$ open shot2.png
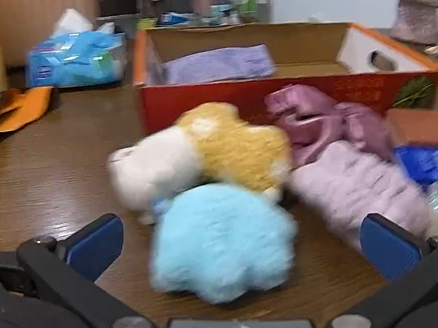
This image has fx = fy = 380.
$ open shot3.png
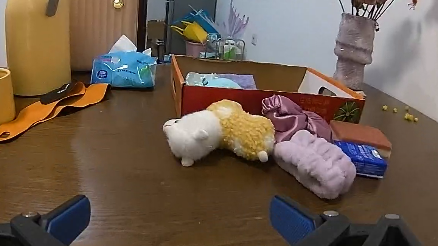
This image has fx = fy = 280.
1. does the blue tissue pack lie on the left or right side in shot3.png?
left
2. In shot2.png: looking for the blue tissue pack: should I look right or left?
left
